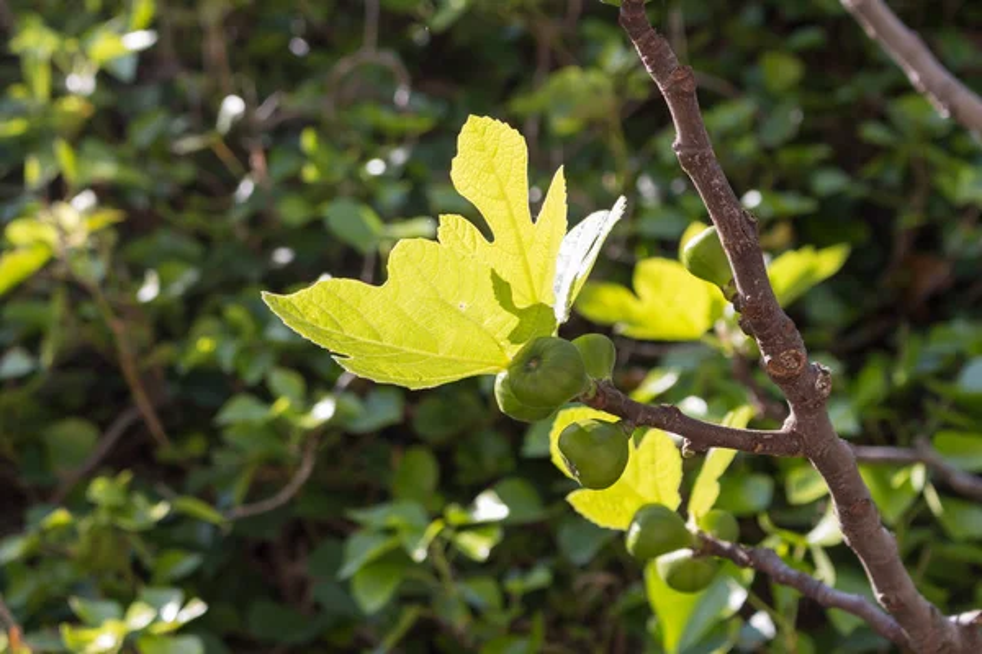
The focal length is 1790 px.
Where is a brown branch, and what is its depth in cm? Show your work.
Pixel: (693, 425)
Edge pixels: (581, 398), (802, 453)
Size in pixels = √((802 − 581)² + (453 − 398)²) = 228 px
True size ≈ 6.6 cm
Depth = focal length × true size / size in pixels = 1790 × 6.6 / 228 = 51.8 cm
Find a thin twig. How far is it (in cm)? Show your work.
Pixel: (806, 586)
Edge pixels: (699, 535), (905, 635)
Size in pixels = √((905 − 699)² + (635 − 535)²) = 229 px
True size ≈ 7.8 cm
Depth = focal length × true size / size in pixels = 1790 × 7.8 / 229 = 61.0 cm
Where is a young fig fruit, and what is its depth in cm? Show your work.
Pixel: (547, 373)
Edge pixels: (509, 380), (583, 367)
Size in pixels = √((583 − 509)² + (380 − 367)²) = 75 px
True size ≈ 2.1 cm
Depth = focal length × true size / size in pixels = 1790 × 2.1 / 75 = 50.1 cm
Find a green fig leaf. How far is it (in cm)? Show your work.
Pixel: (447, 280)
Edge pixels: (346, 368), (562, 182)
Size in pixels = √((562 − 346)² + (368 − 182)²) = 285 px
True size ≈ 8.4 cm
Depth = focal length × true size / size in pixels = 1790 × 8.4 / 285 = 52.8 cm
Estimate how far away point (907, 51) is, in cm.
86.6
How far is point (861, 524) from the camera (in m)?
0.561
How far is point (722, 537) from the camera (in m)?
0.627
